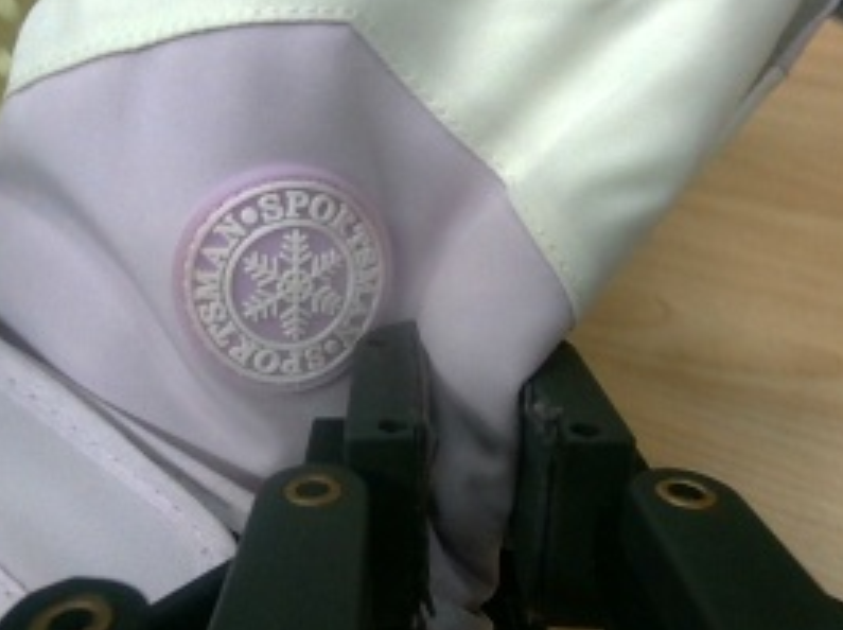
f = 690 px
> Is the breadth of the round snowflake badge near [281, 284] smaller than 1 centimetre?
nope
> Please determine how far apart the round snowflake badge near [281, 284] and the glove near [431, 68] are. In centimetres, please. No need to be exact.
3
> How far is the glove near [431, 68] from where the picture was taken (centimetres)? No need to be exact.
8
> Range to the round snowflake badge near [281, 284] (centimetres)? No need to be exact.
8
